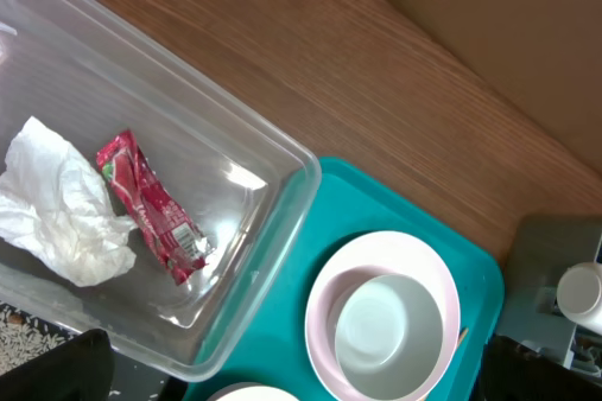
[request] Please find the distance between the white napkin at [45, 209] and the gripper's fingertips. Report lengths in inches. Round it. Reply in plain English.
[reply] The distance separating the white napkin at [45, 209] from the fingertips is 11 in.
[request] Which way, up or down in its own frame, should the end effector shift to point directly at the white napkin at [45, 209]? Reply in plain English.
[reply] In the gripper frame, the vertical direction toward the white napkin at [45, 209] is down.
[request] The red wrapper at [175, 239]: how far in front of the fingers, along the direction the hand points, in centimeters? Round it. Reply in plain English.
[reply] Counting only the direction the gripper points, the red wrapper at [175, 239] is ahead of the jaw tips by 22 cm.
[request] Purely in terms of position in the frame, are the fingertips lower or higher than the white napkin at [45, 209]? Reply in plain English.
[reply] In the frame, the fingertips appear lower than the white napkin at [45, 209].
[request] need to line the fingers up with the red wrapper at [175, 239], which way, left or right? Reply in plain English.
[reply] To bring the tool in line with the red wrapper at [175, 239], nudge it left.
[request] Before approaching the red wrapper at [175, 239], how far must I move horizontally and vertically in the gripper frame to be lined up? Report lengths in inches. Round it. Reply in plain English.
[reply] The sideways and vertical offset from the gripper's axis to the red wrapper at [175, 239] is 4 in left and 4 in down.
